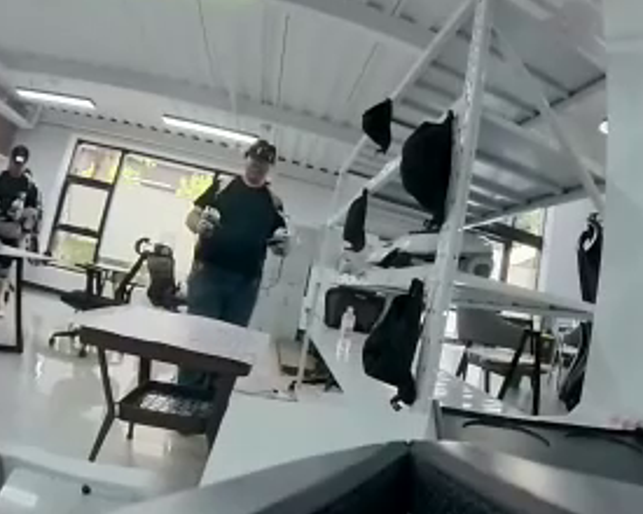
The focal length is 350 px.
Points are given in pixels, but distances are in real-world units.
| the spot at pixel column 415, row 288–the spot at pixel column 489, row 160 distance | 59 centimetres |
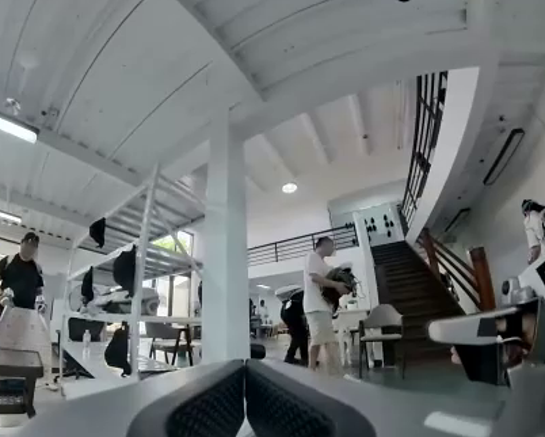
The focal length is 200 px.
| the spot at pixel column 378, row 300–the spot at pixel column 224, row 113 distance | 284 centimetres |
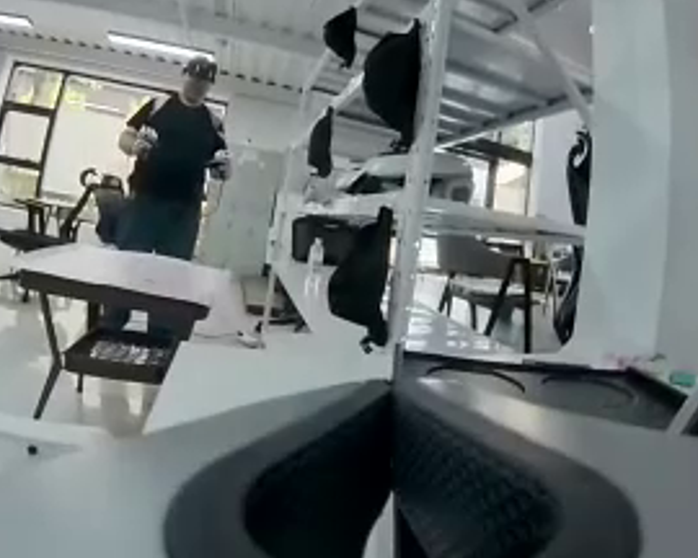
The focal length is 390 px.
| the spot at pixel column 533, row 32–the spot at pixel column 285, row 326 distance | 290 centimetres |
